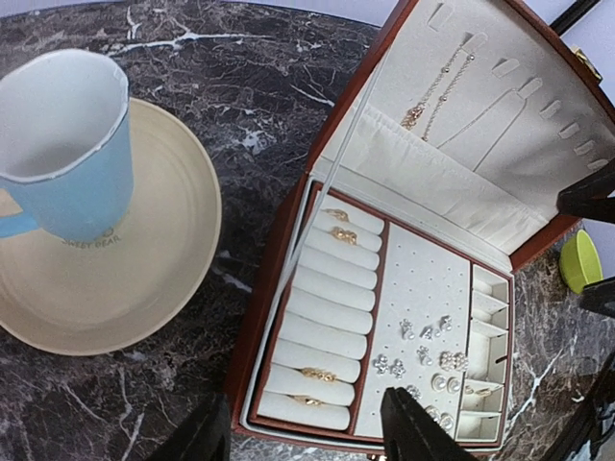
Operator: Stitching this image onto the left end of a panorama, would the cream saucer at pixel (75, 298) sit nearer the stitch line than the far edge?
Robot: No.
Operator: To approach the blue mug from its side facing toward the gripper, should you come in from the right or left, in the camera's view?
Robot: Right.
